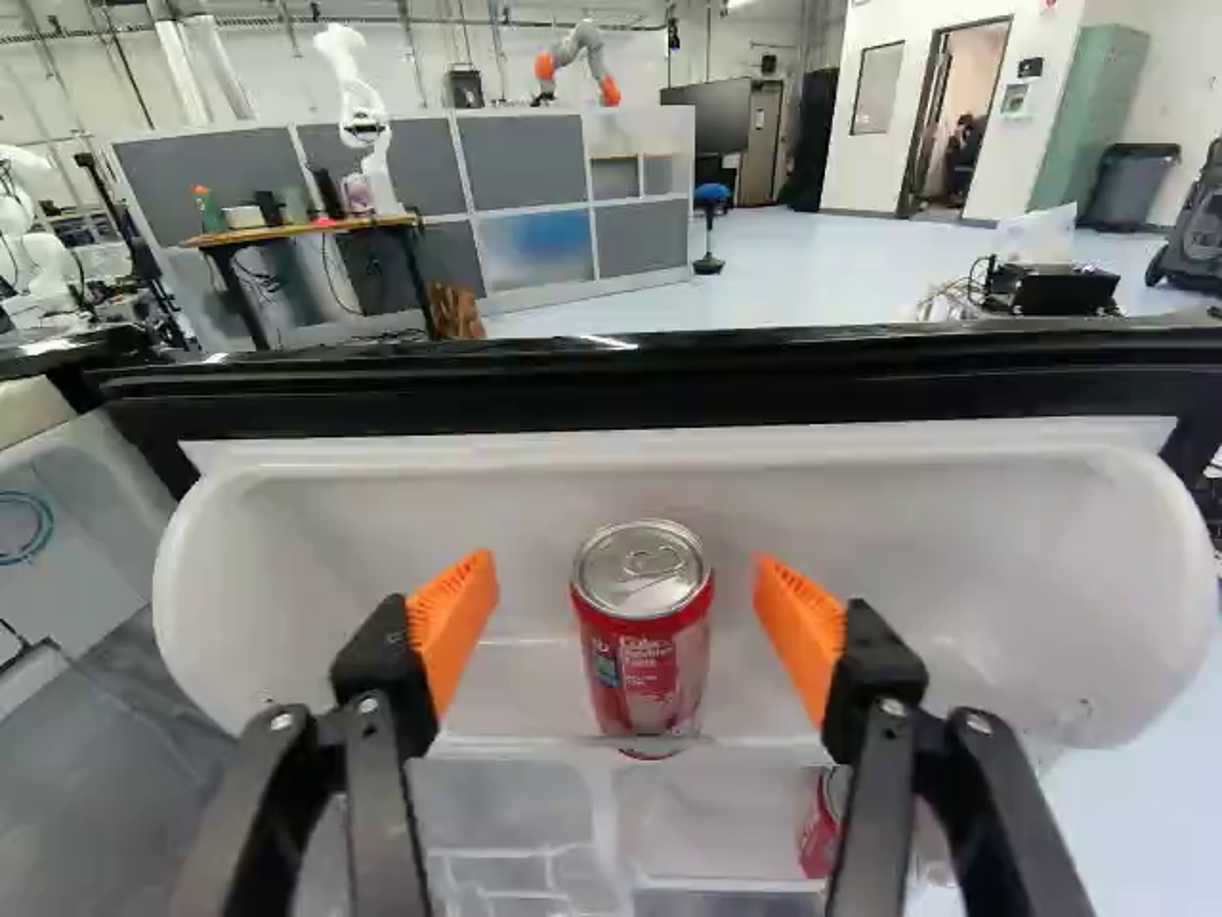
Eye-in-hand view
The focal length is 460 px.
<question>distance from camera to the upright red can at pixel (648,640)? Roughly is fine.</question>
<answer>16 cm</answer>
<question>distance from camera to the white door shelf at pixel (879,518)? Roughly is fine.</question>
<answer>20 cm</answer>
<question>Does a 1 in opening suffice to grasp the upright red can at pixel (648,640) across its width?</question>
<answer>No</answer>
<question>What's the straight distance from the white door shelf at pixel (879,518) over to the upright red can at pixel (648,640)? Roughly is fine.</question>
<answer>12 cm</answer>
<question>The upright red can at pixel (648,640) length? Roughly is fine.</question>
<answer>9 cm</answer>
